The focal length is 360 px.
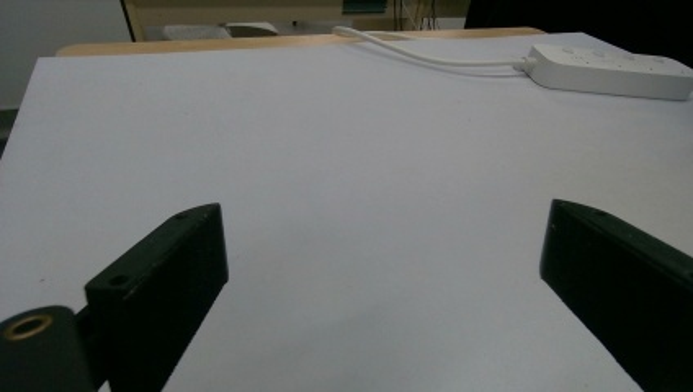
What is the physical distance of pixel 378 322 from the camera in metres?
0.175

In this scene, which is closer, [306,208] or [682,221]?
[306,208]

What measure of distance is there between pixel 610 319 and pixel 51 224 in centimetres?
25.6

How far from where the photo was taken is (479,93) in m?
0.392

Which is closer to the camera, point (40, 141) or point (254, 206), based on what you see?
point (254, 206)

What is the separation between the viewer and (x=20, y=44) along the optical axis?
1.070 m

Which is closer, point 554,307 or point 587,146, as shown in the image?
point 554,307

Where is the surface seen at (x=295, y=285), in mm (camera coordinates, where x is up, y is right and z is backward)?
(-47, -27, -186)

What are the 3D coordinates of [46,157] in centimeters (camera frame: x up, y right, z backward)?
(2.6, -20.5, -24.0)

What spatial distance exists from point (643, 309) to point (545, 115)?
354 mm

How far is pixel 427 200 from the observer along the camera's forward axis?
0.248 metres

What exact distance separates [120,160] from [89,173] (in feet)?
0.067

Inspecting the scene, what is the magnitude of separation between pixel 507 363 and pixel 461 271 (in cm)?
5.3

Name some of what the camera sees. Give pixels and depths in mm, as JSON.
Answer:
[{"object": "power strip", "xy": [610, 69], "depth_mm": 418}]

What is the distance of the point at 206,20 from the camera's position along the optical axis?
53.29 inches

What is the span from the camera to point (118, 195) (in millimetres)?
220

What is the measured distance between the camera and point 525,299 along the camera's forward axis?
0.194 metres

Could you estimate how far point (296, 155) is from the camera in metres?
0.270
